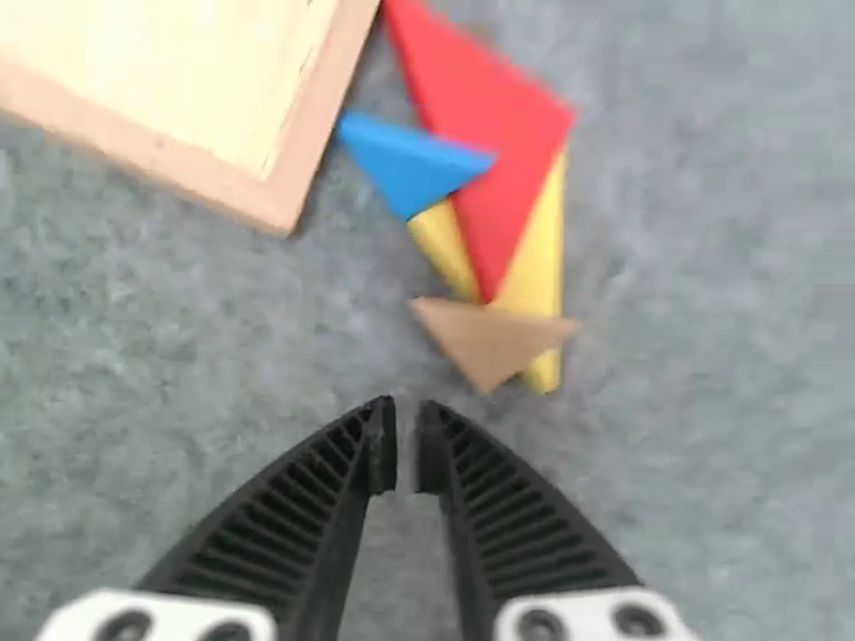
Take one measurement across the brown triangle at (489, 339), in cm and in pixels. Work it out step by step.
True size ~ 2.6 cm
Endpoints: (481, 391), (494, 308)
Size in the image = sqrt((494 - 481)**2 + (391 - 308)**2) = 84 px
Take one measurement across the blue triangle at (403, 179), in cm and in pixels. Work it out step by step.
True size ~ 2.5 cm
Endpoints: (393, 211), (419, 130)
Size in the image = sqrt((419 - 393)**2 + (211 - 130)**2) = 85 px
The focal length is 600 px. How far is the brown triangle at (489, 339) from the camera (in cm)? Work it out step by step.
Distance = focal length * true size / size in the image = 600 * 2.6 / 84 = 18.6 cm
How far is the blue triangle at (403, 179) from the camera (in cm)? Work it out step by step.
Distance = focal length * true size / size in the image = 600 * 2.5 / 85 = 17.6 cm
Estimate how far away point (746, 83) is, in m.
0.25
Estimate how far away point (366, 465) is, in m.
0.11
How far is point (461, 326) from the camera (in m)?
0.17
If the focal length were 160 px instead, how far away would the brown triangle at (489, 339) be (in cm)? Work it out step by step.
Distance = focal length * true size / size in the image = 160 * 2.6 / 84 = 5.0 cm
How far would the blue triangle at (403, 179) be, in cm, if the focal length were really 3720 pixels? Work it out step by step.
Distance = focal length * true size / size in the image = 3720 * 2.5 / 85 = 109.4 cm
